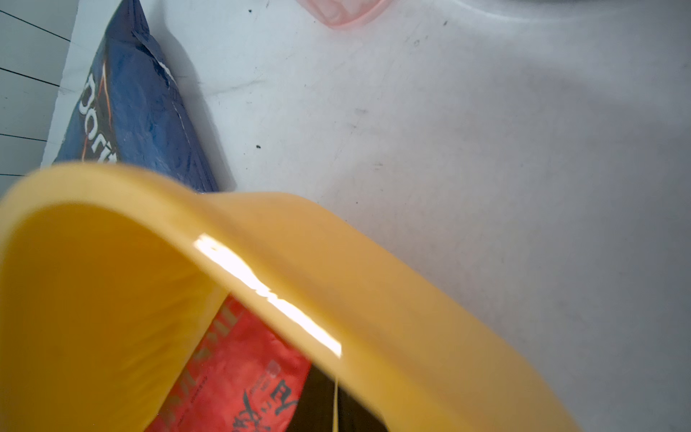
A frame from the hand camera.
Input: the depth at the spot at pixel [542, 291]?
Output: About 8.9 centimeters from the camera.
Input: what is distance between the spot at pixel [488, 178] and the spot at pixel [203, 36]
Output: Roughly 20.3 centimeters in a straight line.
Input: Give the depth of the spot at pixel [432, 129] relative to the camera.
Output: About 10.5 centimeters.
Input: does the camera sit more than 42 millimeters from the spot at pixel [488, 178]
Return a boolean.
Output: true
